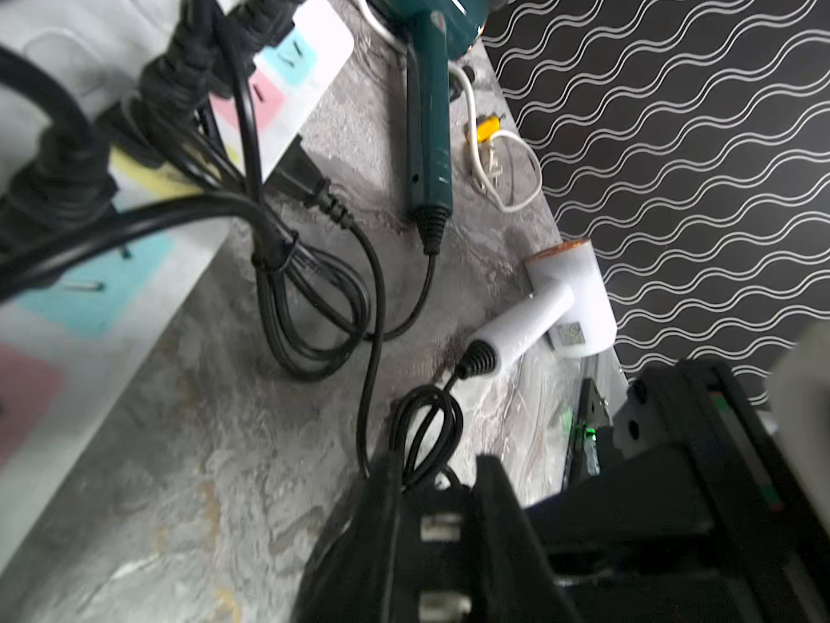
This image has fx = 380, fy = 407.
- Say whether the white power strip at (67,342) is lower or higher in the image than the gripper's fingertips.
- higher
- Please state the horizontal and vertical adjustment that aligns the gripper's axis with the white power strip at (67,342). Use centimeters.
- left: 9.1 centimeters, up: 2.9 centimeters
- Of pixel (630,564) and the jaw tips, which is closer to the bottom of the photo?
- pixel (630,564)
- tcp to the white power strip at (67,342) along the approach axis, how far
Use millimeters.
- 12 millimeters
